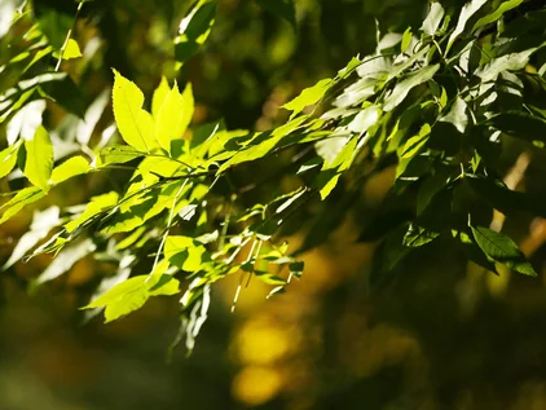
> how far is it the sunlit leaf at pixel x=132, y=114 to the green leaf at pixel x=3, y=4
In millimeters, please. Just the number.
119
